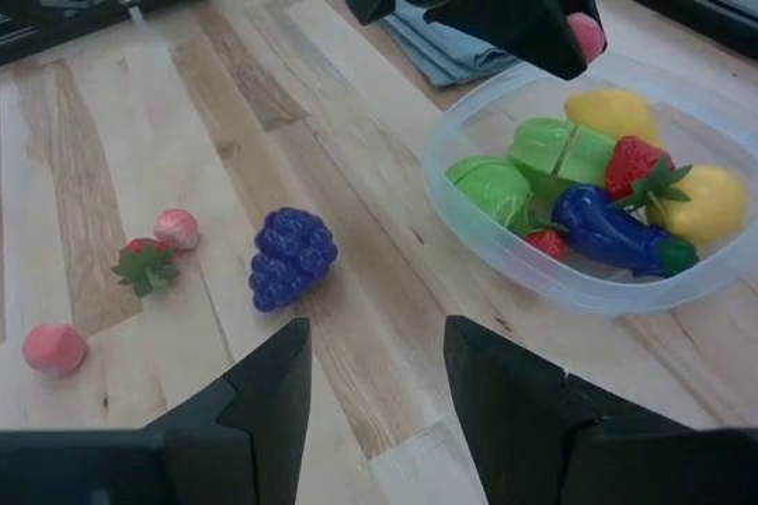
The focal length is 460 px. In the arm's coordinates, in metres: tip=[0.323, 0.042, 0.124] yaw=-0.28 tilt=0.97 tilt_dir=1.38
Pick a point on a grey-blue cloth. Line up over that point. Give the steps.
Grey-blue cloth: pixel (454, 58)
Spot straight below the gripper: (391, 455)
Error right in the image ≈ 0.072 m
Error up in the image ≈ 0.307 m
Image right, in the arm's axes = (cos(yaw), sin(yaw)) = (cos(-0.28), sin(-0.28)) = (0.961, -0.276)
Image up, in the arm's axes = (-sin(yaw), cos(yaw)) = (0.276, 0.961)
Move = error right × image right + error up × image up = 0.072 × (0.961, -0.276) + 0.307 × (0.276, 0.961) = (0.154, 0.275) m
Target = tip + move = (0.323, 0.042) + (0.154, 0.275) = (0.477, 0.317) m
Distance to move = √(0.154² + 0.275²) = 0.315 m
Lined up before moving (within 0.02 m)? 0.315 ≥ 0.02, so no
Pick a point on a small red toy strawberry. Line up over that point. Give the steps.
Small red toy strawberry: pixel (145, 268)
Spot straight below the gripper: (391, 455)
Error right in the image ≈ -0.148 m
Error up in the image ≈ 0.108 m
Image right, in the arm's axes = (cos(yaw), sin(yaw)) = (cos(-0.28), sin(-0.28)) = (0.961, -0.276)
Image up, in the arm's axes = (-sin(yaw), cos(yaw)) = (0.276, 0.961)
Move = error right × image right + error up × image up = -0.148 × (0.961, -0.276) + 0.108 × (0.276, 0.961) = (-0.112, 0.145) m
Target = tip + move = (0.323, 0.042) + (-0.112, 0.145) = (0.211, 0.187) m
Distance to move = √((-0.112)² + 0.145²) = 0.183 m
Lined up before moving (within 0.02 m)? 0.183 ≥ 0.02, so no
